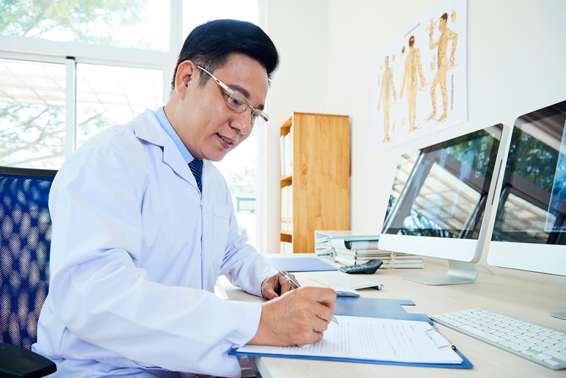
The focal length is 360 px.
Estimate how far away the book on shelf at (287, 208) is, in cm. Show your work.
Opposite edges: (287, 186), (286, 231)
Real size: about 35.8 cm
Size in pixels = sqrt((287 - 286)^2 + (231 - 186)^2) = 45 px
Depth = focal length * real size / size in pixels = 360 * 35.8 / 45 = 286.4 cm
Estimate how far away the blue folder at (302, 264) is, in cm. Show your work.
Opposite edges: (270, 264), (331, 264)
Real size: about 26.1 cm
Size in pixels = 331 - 270 = 61 px
Depth = focal length * real size / size in pixels = 360 * 26.1 / 61 = 154.0 cm
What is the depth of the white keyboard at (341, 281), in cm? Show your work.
Opposite edges: (310, 278), (382, 284)
Real size: about 22.8 cm
Size in pixels = sqrt((382 - 310)^2 + (284 - 278)^2) = 72 px
Depth = focal length * real size / size in pixels = 360 * 22.8 / 72 = 114.0 cm
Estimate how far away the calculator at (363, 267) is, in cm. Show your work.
Opposite edges: (341, 271), (381, 261)
Real size: about 15.3 cm
Size in pixels = sqrt((381 - 341)^2 + (271 - 261)^2) = 41 px
Depth = focal length * real size / size in pixels = 360 * 15.3 / 41 = 134.3 cm
